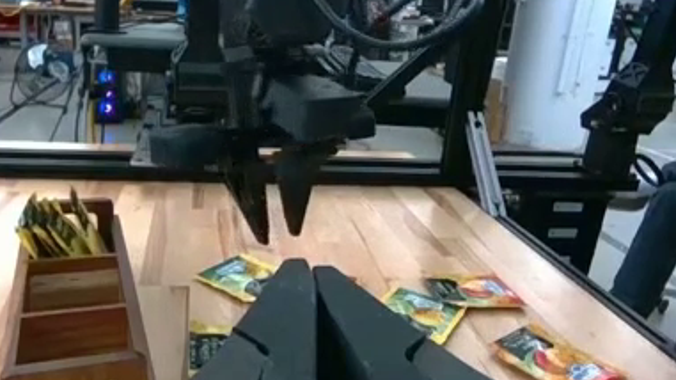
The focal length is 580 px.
Prompt: Give me the depth of the surface at <359, 308>.
Response: Depth: 86 mm.

Prompt: Need depth of the surface at <357, 345> from the camera.
Response: It's 74 mm away.

Prompt: how far apart the surface at <322, 334> and the surface at <300, 299>
Response: Approximately 7 mm.

Prompt: Checking: how far is the surface at <325, 306> from my camera right now?
Response: The camera is 87 mm from the surface at <325, 306>.

Prompt: How far apart are the surface at <318, 325> and the surface at <338, 180> in real space, point to point?
Response: The distance is about 635 mm.

Prompt: How much greater is the camera distance to the surface at <338, 180> than to the surface at <300, 299>?
Response: The surface at <338, 180> is 630 mm farther back.

